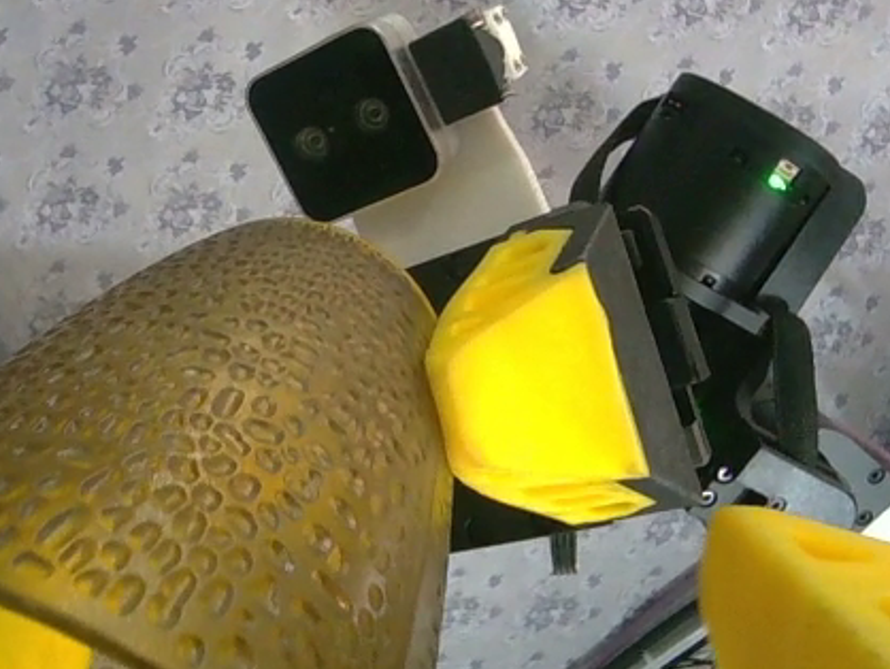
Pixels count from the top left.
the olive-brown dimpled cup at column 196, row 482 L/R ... Left.
